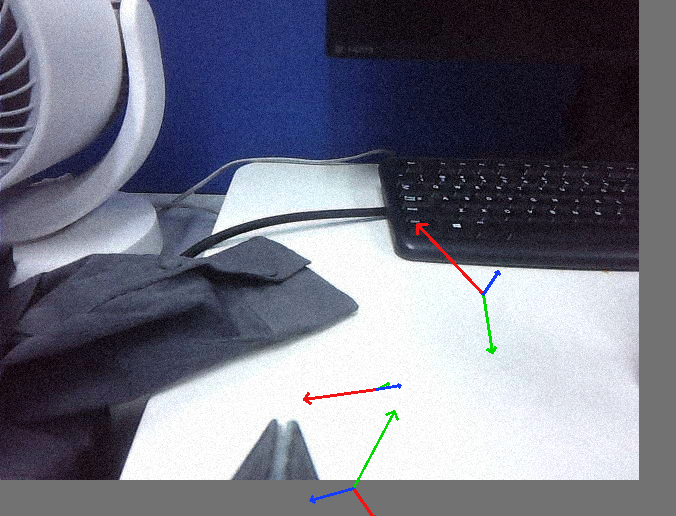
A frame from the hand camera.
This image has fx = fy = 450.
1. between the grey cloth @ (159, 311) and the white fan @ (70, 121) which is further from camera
white fan
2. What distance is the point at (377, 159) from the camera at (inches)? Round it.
23
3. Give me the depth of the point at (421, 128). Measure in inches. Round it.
22
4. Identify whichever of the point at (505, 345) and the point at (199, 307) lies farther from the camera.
point at (505, 345)
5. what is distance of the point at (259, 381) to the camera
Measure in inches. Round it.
9
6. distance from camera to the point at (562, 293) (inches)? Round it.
13
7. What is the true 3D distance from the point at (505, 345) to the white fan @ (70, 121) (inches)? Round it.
12
